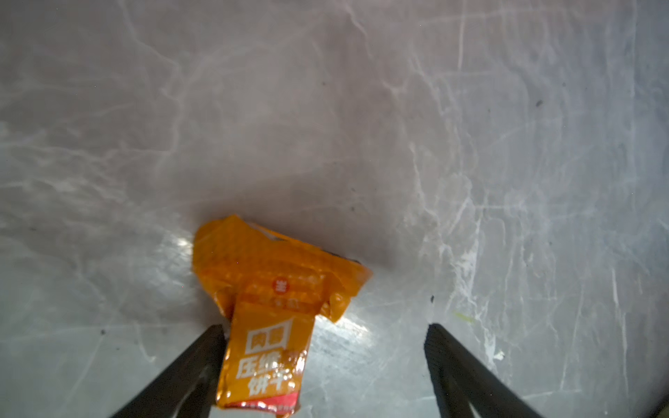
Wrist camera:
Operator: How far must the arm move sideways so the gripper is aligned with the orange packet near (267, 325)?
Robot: left by 2.0 cm
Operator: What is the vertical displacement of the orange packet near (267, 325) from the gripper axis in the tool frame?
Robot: up by 1.4 cm
